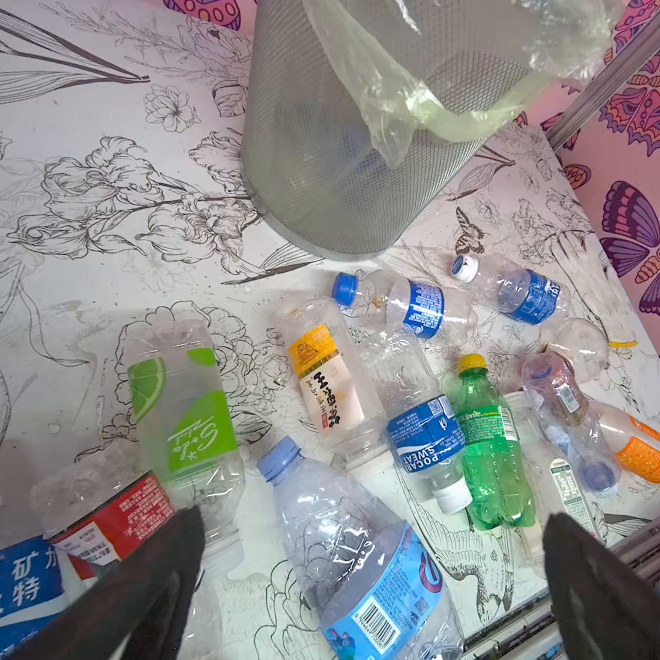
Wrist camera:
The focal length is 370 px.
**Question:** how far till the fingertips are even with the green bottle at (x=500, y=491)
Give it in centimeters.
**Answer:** 17.1 centimeters.

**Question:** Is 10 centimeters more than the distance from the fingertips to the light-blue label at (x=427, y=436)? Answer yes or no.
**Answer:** No.

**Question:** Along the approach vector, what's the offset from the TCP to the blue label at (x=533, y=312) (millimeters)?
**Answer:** 378 millimeters.

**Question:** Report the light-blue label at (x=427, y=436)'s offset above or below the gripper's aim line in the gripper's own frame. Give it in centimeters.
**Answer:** 13.7 centimeters down.

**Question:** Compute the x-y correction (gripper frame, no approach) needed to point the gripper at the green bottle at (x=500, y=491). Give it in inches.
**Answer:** 4.5 inches to the right, 7.5 inches down.

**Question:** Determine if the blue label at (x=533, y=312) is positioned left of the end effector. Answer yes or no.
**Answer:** No.

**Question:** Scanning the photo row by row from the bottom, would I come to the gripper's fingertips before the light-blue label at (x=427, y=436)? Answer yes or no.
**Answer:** Yes.

